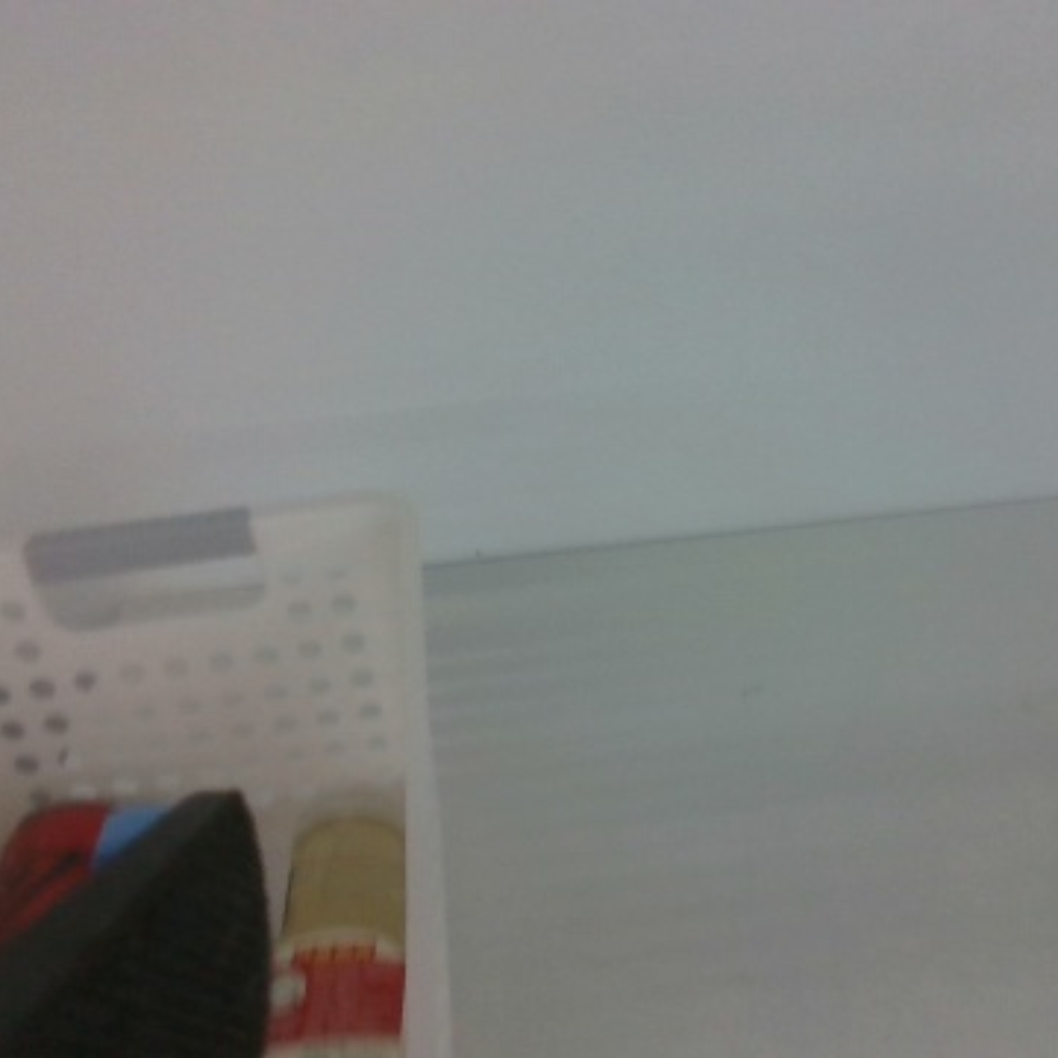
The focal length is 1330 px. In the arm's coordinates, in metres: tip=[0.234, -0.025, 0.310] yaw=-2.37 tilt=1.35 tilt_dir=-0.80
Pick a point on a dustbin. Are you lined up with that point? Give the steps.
Dustbin: pixel (204, 630)
Where the gripper would land if lowered vertically: below the picture
Error right in the picture ~ -0.158 m
Error up in the picture ~ 0.279 m
Picture right, in the arm's axes = (cos(yaw), sin(yaw)) = (cos(-2.37), sin(-2.37)) = (-0.717, -0.697)
Picture up, in the arm's axes = (-sin(yaw), cos(yaw)) = (0.697, -0.717)
Move = error right * picture right + error up * picture up = -0.158 * (-0.717, -0.697) + 0.279 * (0.697, -0.717) = (0.308, -0.090) m
Goal = tip + move = (0.234, -0.025) + (0.308, -0.090) = (0.542, -0.115) m
Distance to move = sqrt(0.308**2 + (-0.090)**2) = 0.321 m
Lined up (within 0.02 m)? 0.321 >= 0.02, so no
